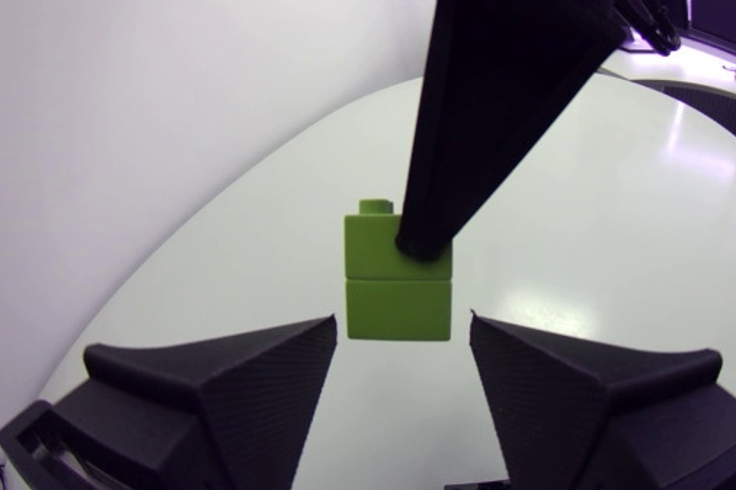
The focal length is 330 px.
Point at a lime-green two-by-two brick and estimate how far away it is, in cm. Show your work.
Location: (397, 288)
Opposite edges: (345, 269), (451, 269)
Apparent span = 451 − 345 = 106 px
True span ≈ 3.1 cm
Depth = focal length × true span / apparent span = 330 × 3.1 / 106 = 9.7 cm
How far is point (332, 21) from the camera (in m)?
0.639
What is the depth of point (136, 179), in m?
0.405
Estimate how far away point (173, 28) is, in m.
0.367
